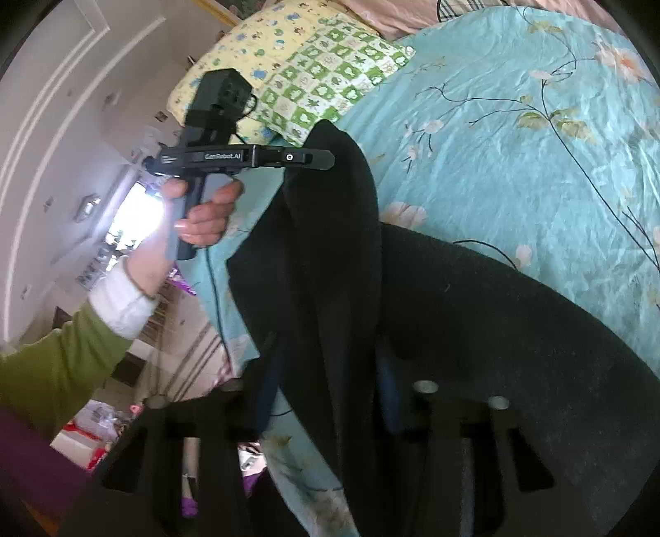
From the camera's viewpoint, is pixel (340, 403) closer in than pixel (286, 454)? yes
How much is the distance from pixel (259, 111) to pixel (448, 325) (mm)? ~562 mm
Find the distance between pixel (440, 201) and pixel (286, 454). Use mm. ~228 mm
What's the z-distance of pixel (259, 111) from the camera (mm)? ~466 mm
